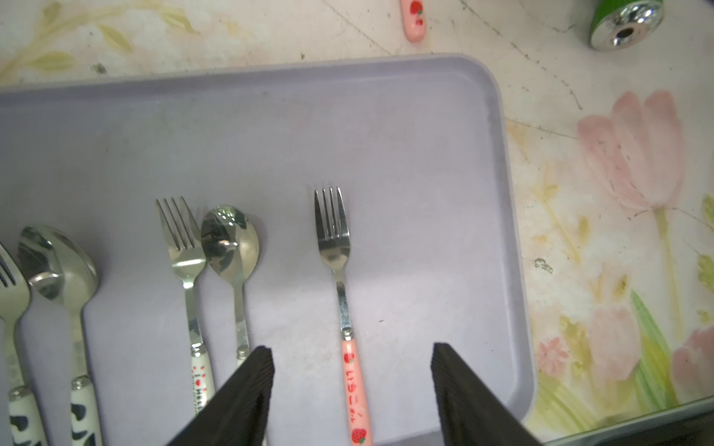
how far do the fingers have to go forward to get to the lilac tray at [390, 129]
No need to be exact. 5 in
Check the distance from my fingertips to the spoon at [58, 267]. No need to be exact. 8 in
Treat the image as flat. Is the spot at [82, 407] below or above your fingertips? Below
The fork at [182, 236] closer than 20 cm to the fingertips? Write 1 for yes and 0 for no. 1
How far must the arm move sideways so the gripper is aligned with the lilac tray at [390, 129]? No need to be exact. Right 1 in
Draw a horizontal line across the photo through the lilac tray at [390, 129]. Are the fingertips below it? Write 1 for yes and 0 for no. 1
